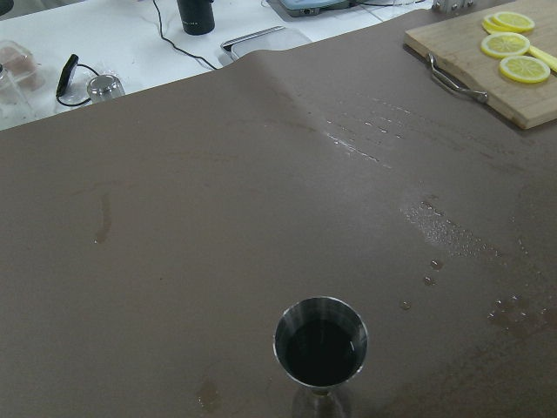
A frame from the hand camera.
Between the point at (149, 190) and the point at (522, 251), the more distant from the lens is the point at (149, 190).
By my estimate, the point at (85, 239) is 402 mm from the camera.
Measured from the camera, the point at (324, 279) is 355 mm away.
Of the pair the point at (86, 301) and the point at (466, 96), the one farther out is the point at (466, 96).
Along the camera's viewing axis, the point at (127, 91) is 761 mm out.
The distance from the point at (127, 91) to the point at (522, 251) is 693 mm.
